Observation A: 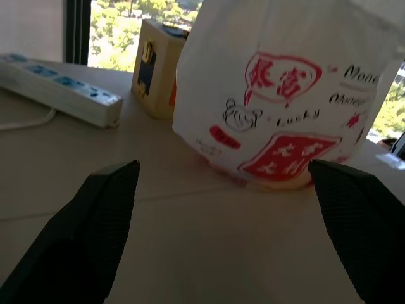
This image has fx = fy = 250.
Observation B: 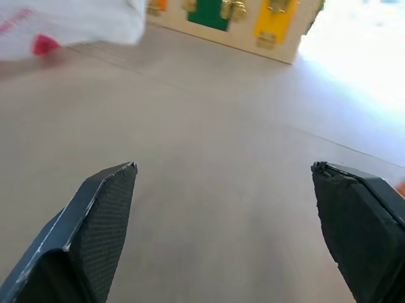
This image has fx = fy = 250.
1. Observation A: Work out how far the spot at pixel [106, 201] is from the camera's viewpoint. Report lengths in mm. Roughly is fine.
I'd estimate 69 millimeters.
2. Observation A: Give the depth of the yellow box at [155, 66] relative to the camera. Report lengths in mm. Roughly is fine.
I'd say 395 millimeters.
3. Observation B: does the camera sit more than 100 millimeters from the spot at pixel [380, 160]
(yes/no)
yes
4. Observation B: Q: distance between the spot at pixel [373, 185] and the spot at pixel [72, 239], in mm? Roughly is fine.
Straight line: 81 millimeters.
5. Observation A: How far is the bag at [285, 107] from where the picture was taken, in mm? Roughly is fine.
The camera is 244 millimeters from the bag at [285, 107].
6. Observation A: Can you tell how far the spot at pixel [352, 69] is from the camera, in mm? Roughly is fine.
Maybe 228 millimeters.
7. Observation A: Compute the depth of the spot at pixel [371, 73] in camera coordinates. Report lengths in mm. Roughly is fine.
It's roughly 231 millimeters from the lens.
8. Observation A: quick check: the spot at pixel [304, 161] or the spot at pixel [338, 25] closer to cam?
The spot at pixel [338, 25], by the look of it.
